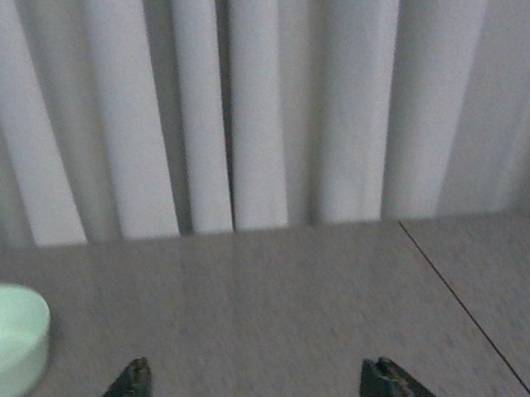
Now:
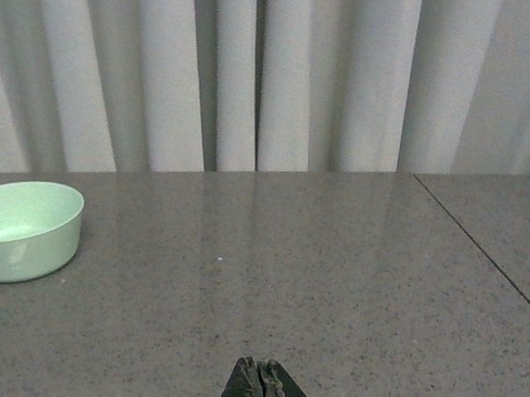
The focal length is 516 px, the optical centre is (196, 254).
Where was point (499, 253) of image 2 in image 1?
[495, 326]
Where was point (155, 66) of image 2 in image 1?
[116, 135]
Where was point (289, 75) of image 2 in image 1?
[260, 134]
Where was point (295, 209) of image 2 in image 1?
[278, 281]
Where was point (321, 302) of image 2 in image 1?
out of view
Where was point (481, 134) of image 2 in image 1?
[465, 172]
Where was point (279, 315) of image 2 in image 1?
out of view
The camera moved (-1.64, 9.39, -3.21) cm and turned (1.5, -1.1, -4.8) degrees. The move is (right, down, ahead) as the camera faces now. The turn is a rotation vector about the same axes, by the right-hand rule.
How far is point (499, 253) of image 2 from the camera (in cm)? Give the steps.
Same point in image 1: (495, 326)
Lens distortion: small
With the camera's turn undone = (495, 326) rotated by (-1.5, 1.1, 4.8) degrees = (502, 366)
Shift in y = 366 - 253 = 113 px
Pixels from centre = 366 - 254 = 112 px
Depth = (focal length · move down - pixels from centre · move ahead) / shift = (516 · 9.39 - 112 · (-3.21)) / 113 = (4845.24 - (-359.52)) / 113 = 5204.76 / 113 = 46.1 cm
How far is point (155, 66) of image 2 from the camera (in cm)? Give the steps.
Same point in image 1: (116, 135)
Lens distortion: small
With the camera's turn undone = (116, 135) rotated by (-1.5, 1.1, 4.8) degrees = (136, 144)
Shift in y = 144 - 66 = 78 px
Pixels from centre = 144 - 254 = -110 px
Depth = (focal length · move down - pixels from centre · move ahead) / shift = (516 · 9.39 - (-110) · (-3.21)) / 78 = (4845.24 - 353.1) / 78 = 4492.14 / 78 = 57.6 cm
